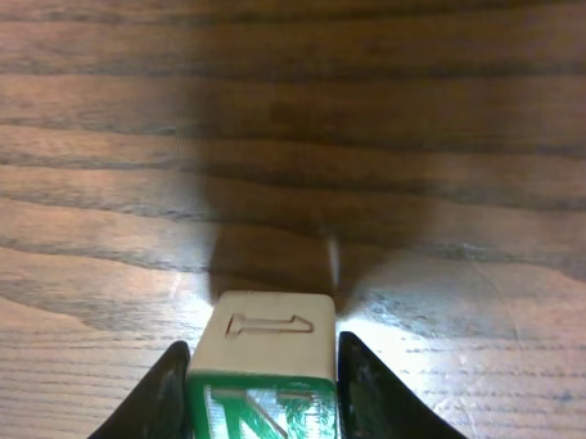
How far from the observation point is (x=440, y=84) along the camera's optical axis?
88 millimetres

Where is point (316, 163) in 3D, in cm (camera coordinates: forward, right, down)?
(9.5, 0.5, -1.3)

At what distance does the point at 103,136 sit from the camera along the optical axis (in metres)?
0.097

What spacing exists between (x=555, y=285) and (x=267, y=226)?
67 mm

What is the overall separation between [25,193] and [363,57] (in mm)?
90

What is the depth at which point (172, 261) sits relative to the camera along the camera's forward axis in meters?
0.106

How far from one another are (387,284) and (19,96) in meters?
0.100

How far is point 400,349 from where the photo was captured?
4.32 inches

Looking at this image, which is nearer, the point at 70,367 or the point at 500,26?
the point at 500,26

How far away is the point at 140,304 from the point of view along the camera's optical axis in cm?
11.2

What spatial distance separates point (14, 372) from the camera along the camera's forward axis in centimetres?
12.4

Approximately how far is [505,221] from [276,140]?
5.4 cm

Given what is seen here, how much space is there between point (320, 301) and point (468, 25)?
2.61 inches

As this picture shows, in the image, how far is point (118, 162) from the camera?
0.099 meters

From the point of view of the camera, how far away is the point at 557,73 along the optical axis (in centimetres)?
8.6

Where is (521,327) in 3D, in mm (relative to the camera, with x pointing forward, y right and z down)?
(105, 54, 26)

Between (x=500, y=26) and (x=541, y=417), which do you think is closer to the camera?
(x=500, y=26)

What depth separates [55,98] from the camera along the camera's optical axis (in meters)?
0.094

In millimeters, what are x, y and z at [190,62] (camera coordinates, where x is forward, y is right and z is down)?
(90, -23, -35)

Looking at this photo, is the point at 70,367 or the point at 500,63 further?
the point at 70,367
